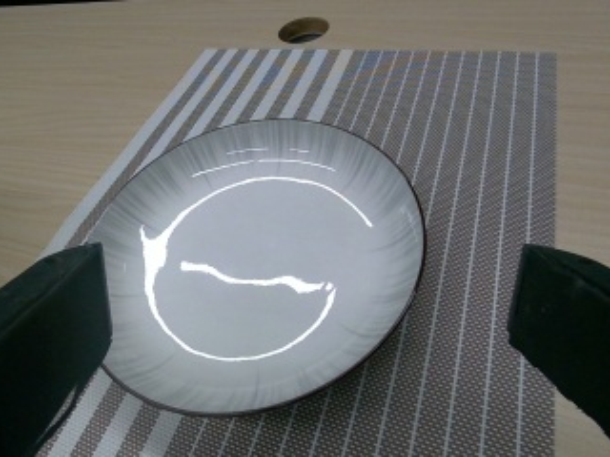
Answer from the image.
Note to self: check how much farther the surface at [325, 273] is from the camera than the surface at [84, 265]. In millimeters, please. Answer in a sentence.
From the viewpoint, the surface at [325, 273] is farther than the surface at [84, 265] by approximately 156 mm.

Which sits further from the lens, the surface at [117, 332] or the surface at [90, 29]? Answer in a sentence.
Ranking the surface at [90, 29] and the surface at [117, 332] by depth, the farther comes out as the surface at [90, 29].

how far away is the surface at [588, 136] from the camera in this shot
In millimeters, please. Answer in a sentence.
By my estimate, the surface at [588, 136] is 268 mm from the camera.

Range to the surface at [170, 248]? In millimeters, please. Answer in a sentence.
Relative to the camera, the surface at [170, 248] sits at a depth of 251 mm.

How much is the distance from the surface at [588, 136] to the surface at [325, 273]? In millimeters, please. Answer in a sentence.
Between the surface at [588, 136] and the surface at [325, 273], the distance is 186 mm.

